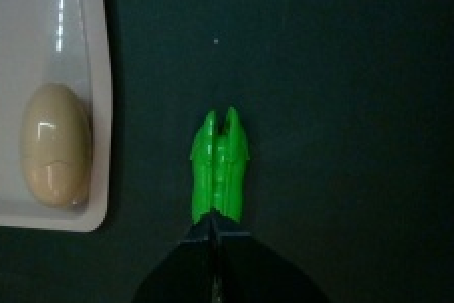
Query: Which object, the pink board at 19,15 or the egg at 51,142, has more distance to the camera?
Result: The pink board.
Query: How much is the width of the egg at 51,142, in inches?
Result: About 1.7 inches.
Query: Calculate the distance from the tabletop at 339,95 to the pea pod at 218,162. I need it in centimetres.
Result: About 8.5 centimetres.
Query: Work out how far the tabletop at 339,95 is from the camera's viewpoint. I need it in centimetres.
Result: About 20.6 centimetres.
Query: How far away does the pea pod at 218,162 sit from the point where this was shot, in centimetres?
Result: About 21.1 centimetres.
